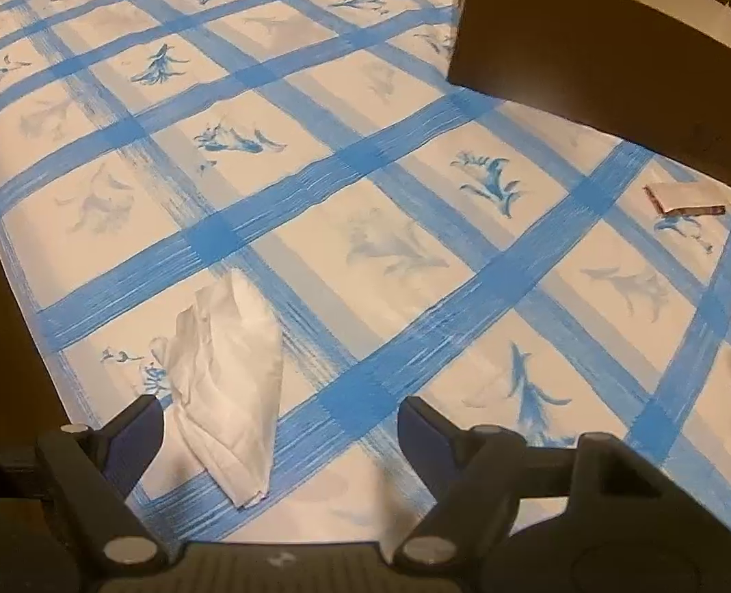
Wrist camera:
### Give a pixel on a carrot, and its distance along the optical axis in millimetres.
This image doesn't seem to have a carrot in it.

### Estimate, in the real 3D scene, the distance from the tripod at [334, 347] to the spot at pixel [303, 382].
I don't see the tripod anywhere in the frame.

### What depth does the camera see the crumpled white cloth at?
198 mm

